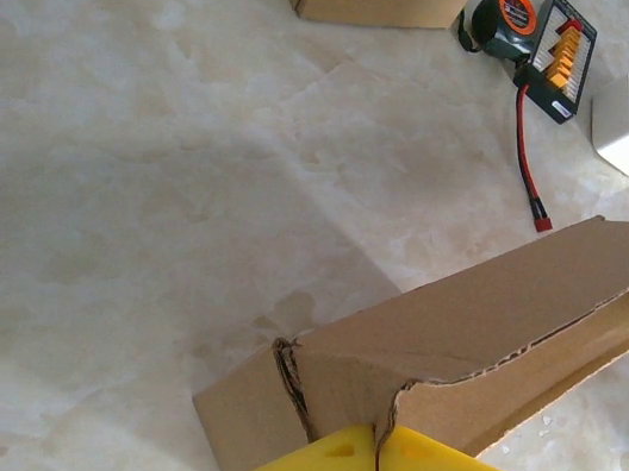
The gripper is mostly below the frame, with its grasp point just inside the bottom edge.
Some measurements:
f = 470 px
The fingertips will meet the box seen at 456,359 after a gripper-frame move of 0.015 m right, 0.021 m up and 0.002 m forward.
